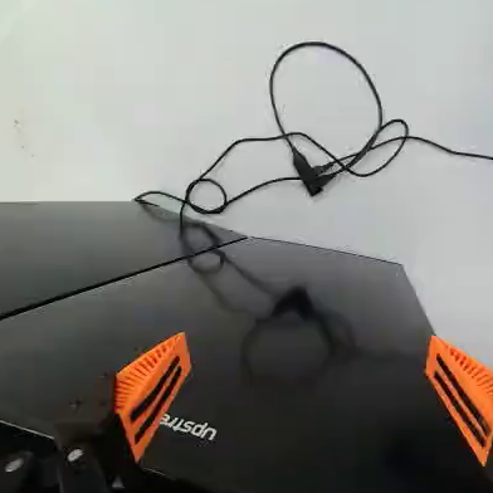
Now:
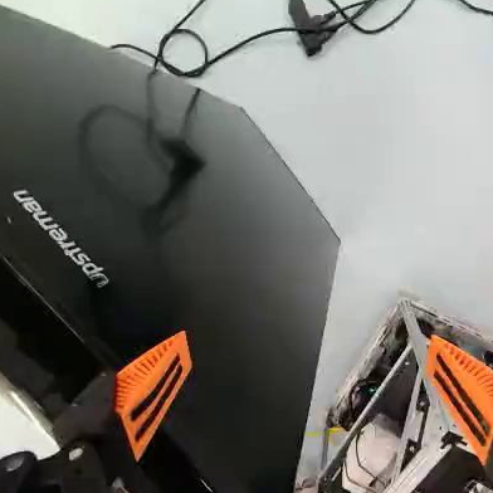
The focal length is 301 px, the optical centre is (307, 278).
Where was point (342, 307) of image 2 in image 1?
hidden
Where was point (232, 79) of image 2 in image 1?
[249, 214]
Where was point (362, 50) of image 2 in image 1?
[360, 189]
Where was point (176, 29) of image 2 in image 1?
[200, 179]
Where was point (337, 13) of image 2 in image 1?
[335, 163]
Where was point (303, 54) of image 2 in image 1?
[307, 194]
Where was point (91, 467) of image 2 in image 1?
on the gripper
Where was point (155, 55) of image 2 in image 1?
[183, 199]
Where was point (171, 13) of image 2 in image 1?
[195, 166]
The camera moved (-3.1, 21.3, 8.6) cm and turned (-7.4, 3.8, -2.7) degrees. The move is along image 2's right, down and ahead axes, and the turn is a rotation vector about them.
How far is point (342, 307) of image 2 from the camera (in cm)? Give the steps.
Same point in image 1: hidden, so can't triangulate
Depth ≈ 98.1 cm
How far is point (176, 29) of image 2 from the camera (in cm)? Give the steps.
Same point in image 1: (200, 179)
Lens distortion: too large to triangulate
Depth ≈ 78.0 cm
